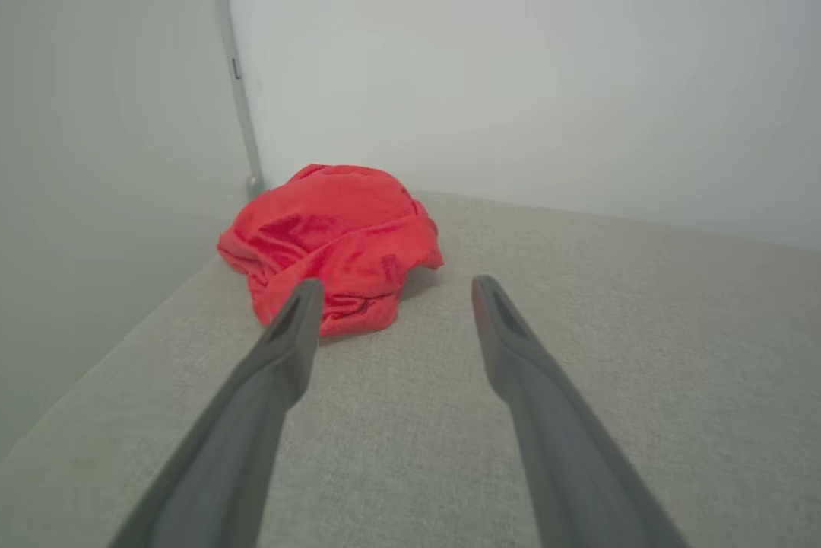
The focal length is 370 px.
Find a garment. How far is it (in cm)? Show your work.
Location: (332, 236)
Endpoints: (252, 304), (419, 202)
Apparent span = sqrt((419 - 252)^2 + (304 - 202)^2) = 196 px
True span ≈ 15.5 cm
Depth = focal length * true span / apparent span = 370 * 15.5 / 196 = 29.3 cm
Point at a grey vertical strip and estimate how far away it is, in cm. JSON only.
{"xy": [241, 99], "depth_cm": 70.6}
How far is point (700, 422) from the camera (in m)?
0.21
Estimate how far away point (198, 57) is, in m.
0.59
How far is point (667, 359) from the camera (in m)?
0.25
